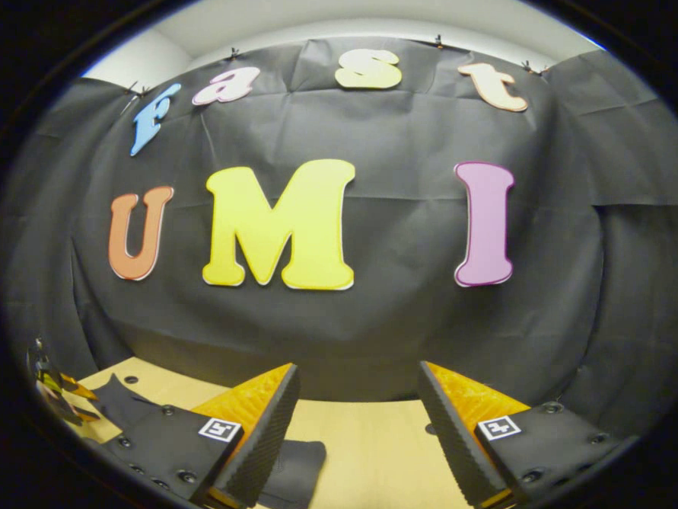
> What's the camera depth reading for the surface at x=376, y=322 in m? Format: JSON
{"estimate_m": 0.492}
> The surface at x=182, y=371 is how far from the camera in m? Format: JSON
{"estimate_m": 0.553}
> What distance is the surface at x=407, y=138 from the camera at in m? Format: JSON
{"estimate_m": 0.517}
